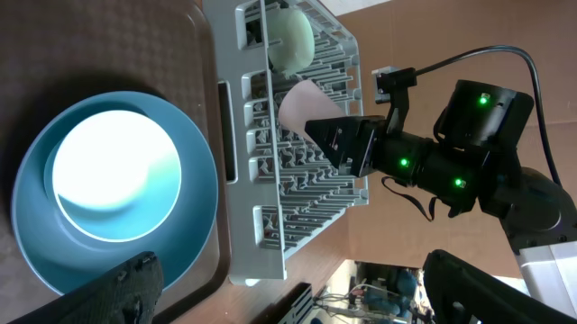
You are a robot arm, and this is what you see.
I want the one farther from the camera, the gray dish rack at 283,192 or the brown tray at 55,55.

Between the gray dish rack at 283,192 and the brown tray at 55,55, the greater distance from the camera belongs to the gray dish rack.

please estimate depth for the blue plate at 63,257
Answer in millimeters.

The image puts the blue plate at 63,257 at a depth of 256mm.

